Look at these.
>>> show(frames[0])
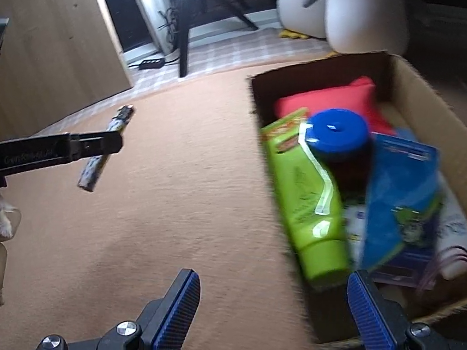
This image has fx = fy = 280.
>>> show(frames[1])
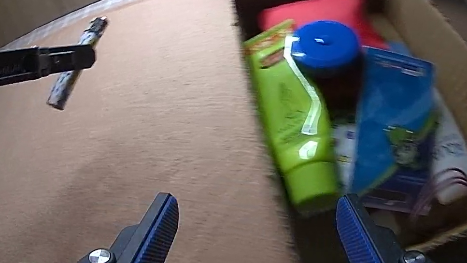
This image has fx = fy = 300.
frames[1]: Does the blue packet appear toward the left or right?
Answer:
right
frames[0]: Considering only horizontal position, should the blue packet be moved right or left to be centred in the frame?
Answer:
left
